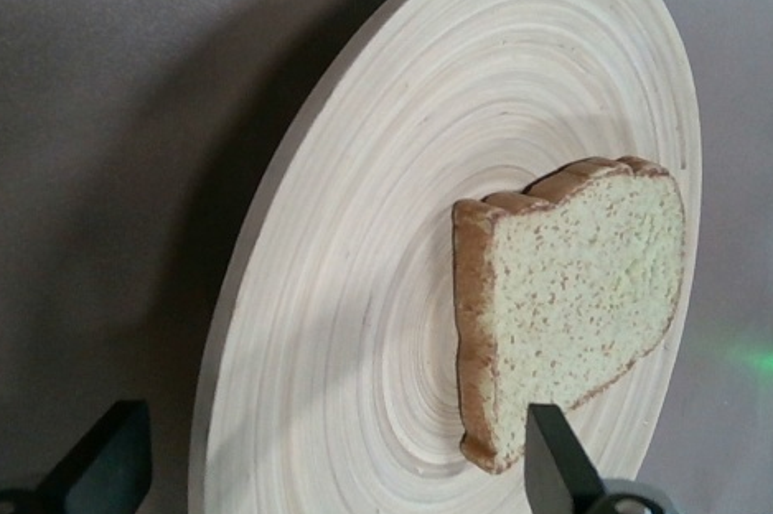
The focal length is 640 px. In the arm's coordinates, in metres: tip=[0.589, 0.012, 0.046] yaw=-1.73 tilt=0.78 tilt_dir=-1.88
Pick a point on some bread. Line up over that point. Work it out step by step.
Bread: at (580, 292)
Spot straight below the gripper: (279, 406)
Error right in the picture ≈ 0.155 m
Error up in the picture ≈ -0.002 m
Picture right, in the arm's axes = (cos(yaw), sin(yaw)) = (cos(-1.73), sin(-1.73)) = (-0.159, -0.987)
Picture up, in the arm's axes = (-sin(yaw), cos(yaw)) = (0.987, -0.159)
Move = error right · picture right + error up · picture up = 0.155 · (-0.159, -0.987) + (-0.002) · (0.987, -0.159) = (-0.027, -0.153) m
Target = tip + move = (0.589, 0.012) + (-0.027, -0.153) = (0.562, -0.141) m
Distance to move = √((-0.027)² + (-0.153)²) = 0.155 m
Lined up before the move (within 0.02 m)? 0.155 ≥ 0.02, so no
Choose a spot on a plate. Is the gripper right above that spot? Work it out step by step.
Plate: at (389, 226)
Spot straight below the gripper: (279, 406)
Error right in the picture ≈ 0.053 m
Error up in the picture ≈ 0.043 m
Picture right, in the arm's axes = (cos(yaw), sin(yaw)) = (cos(-1.73), sin(-1.73)) = (-0.159, -0.987)
Picture up, in the arm's axes = (-sin(yaw), cos(yaw)) = (0.987, -0.159)
Move = error right · picture right + error up · picture up = 0.053 · (-0.159, -0.987) + 0.043 · (0.987, -0.159) = (0.034, -0.059) m
Target = tip + move = (0.589, 0.012) + (0.034, -0.059) = (0.623, -0.047) m
Distance to move = √(0.034² + (-0.059)²) = 0.068 m
Lined up (within 0.02 m)? 0.068 ≥ 0.02, so no
